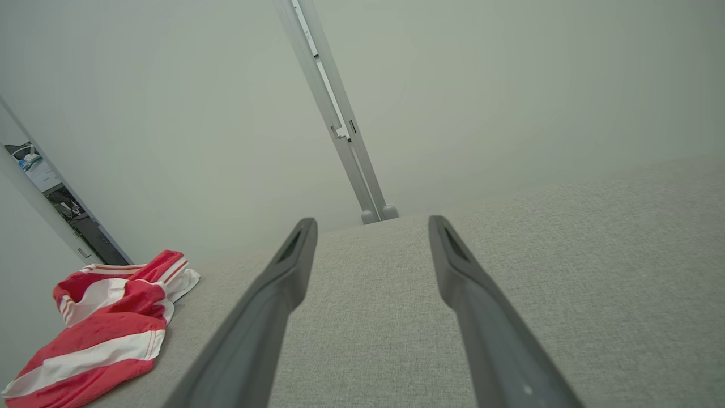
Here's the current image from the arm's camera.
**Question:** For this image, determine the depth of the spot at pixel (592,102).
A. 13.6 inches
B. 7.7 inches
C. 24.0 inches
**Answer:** C

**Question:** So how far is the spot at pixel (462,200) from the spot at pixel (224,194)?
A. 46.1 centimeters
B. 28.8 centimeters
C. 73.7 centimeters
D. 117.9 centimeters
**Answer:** C

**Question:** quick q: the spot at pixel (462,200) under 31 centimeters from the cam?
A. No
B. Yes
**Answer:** A

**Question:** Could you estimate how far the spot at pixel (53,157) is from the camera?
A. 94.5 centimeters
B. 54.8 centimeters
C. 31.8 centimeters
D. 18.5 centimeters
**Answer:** A

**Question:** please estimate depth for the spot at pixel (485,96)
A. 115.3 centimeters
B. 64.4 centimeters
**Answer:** B

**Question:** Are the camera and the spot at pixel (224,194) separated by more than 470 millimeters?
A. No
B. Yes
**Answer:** B

